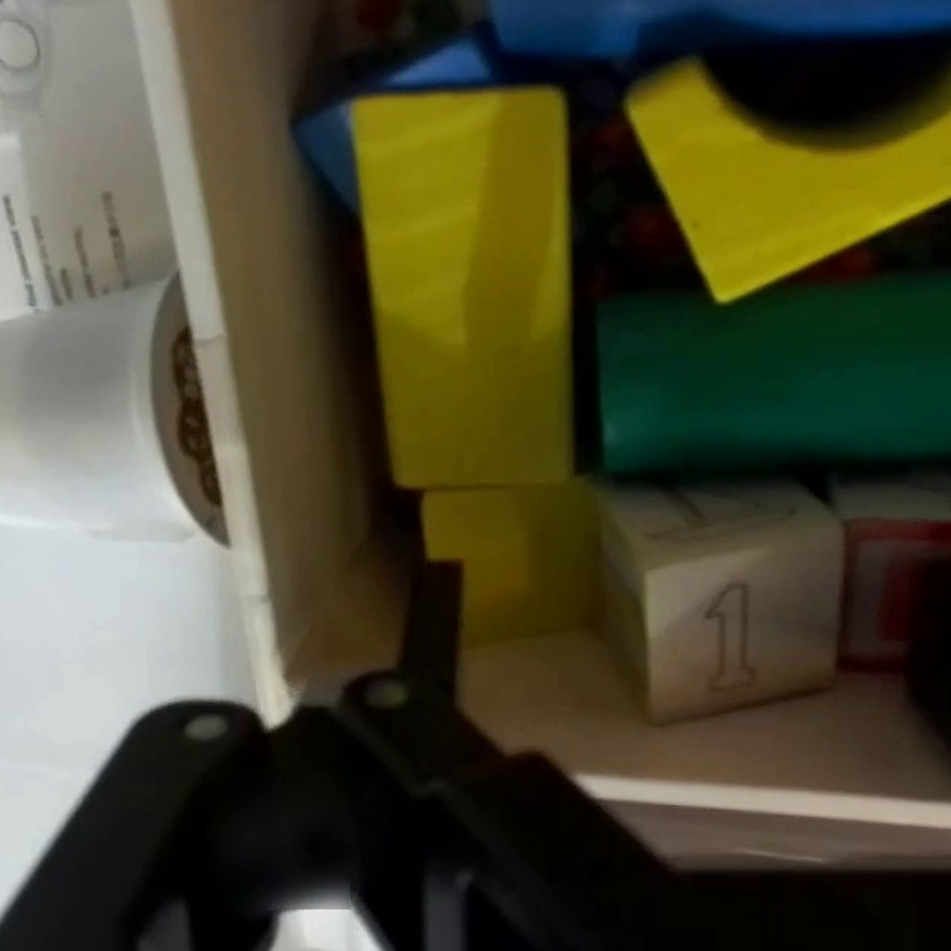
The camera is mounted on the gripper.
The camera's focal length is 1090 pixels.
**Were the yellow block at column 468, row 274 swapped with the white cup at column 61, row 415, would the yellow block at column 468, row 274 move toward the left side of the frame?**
yes

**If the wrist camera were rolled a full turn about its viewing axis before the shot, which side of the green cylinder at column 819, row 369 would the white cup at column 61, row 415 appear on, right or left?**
left

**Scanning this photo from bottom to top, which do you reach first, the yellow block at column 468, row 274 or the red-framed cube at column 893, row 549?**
the red-framed cube

